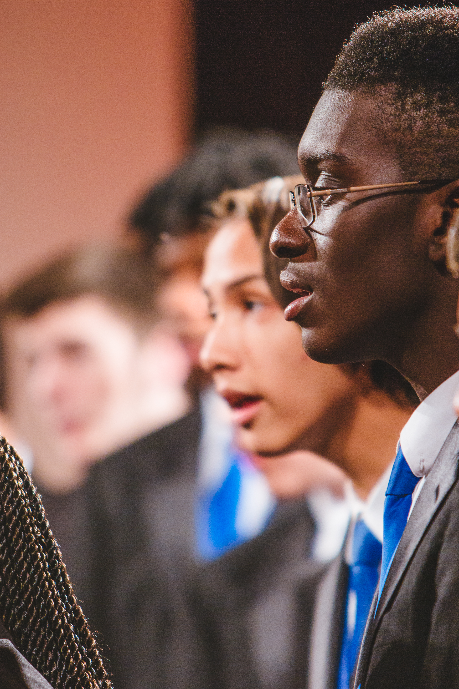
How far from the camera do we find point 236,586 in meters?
5.82

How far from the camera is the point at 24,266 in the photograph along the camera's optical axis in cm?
882

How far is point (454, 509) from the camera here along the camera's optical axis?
78.9 inches

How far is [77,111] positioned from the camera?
8549 millimetres

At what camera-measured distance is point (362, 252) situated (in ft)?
7.07

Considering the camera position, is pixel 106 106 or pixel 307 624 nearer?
pixel 307 624

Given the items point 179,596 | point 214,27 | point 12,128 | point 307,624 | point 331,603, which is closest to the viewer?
point 331,603

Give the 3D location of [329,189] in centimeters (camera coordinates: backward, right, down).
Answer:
(-222, 10, -16)

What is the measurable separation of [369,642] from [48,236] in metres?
6.77

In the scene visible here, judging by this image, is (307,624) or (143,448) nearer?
(307,624)

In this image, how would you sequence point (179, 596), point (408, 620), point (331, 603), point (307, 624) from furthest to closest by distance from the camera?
point (179, 596), point (307, 624), point (331, 603), point (408, 620)

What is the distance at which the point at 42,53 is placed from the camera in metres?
8.53

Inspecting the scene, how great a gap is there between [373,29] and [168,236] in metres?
3.77

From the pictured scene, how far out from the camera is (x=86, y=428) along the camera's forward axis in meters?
7.19

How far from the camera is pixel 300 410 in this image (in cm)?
310

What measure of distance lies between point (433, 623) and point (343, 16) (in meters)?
4.45

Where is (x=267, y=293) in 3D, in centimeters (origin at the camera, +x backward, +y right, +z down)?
(-312, 6, -7)

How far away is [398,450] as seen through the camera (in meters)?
2.34

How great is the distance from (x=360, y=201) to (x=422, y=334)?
0.16 metres

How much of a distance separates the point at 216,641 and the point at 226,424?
78 centimetres

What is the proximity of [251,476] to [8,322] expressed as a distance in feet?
4.08

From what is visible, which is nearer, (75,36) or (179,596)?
(179,596)

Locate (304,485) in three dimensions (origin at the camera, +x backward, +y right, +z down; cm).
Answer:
(-486, 17, 32)
